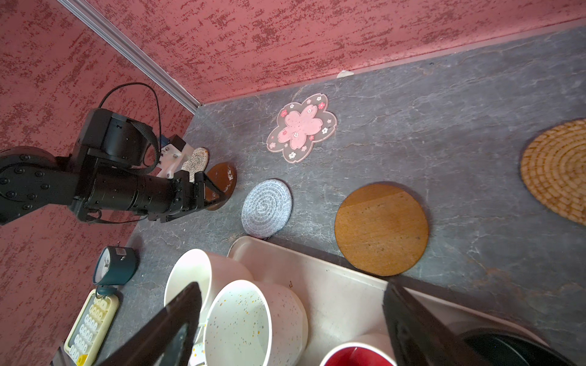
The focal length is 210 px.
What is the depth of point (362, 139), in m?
0.336
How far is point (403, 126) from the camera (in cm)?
30.9
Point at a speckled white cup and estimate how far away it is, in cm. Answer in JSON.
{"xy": [255, 332], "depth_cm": 27.8}
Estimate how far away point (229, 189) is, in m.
0.440
